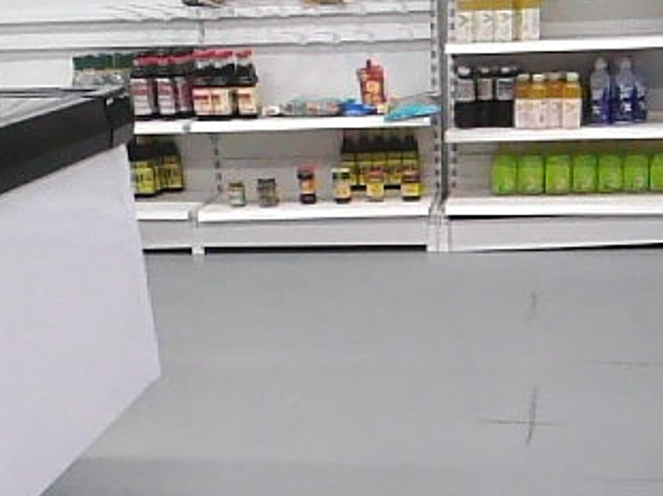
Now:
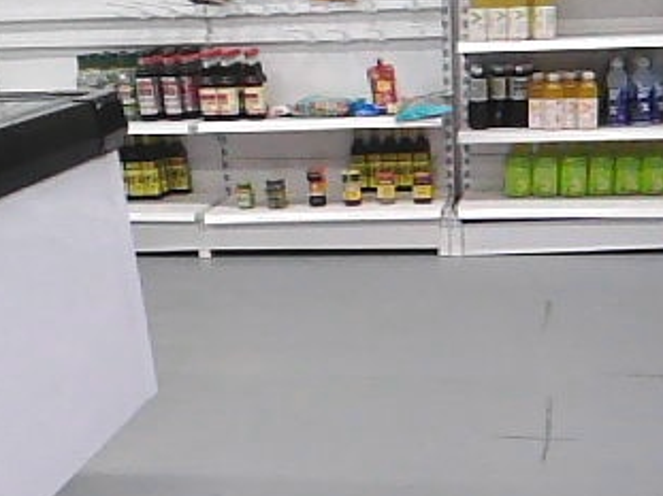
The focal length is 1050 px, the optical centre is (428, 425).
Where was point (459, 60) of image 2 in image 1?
[446, 61]
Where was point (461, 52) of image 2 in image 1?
[449, 53]
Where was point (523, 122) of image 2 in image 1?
[509, 121]
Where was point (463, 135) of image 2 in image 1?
[450, 134]
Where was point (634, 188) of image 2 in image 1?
[616, 186]
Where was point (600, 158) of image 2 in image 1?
[583, 157]
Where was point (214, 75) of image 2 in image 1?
[207, 76]
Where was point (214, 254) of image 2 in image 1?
[207, 251]
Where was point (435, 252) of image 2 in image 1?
[424, 248]
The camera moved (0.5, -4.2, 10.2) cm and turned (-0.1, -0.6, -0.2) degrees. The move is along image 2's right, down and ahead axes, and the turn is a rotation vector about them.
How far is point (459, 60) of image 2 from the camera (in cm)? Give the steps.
In image 1: (446, 61)
Lens distortion: small
With the camera's turn undone = (446, 61) rotated by (0.1, 0.6, 0.2) degrees = (458, 59)
Disparity in x = 458 - 459 = -1 px, too small to triangulate
Depth: about 388.7 cm
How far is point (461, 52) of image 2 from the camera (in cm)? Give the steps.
In image 1: (449, 53)
Lens distortion: small
With the camera's turn undone = (449, 53) rotated by (0.1, 0.6, 0.2) degrees = (461, 51)
Disparity in y = 51 - 52 = -1 px, too small to triangulate
Depth: about 368.0 cm
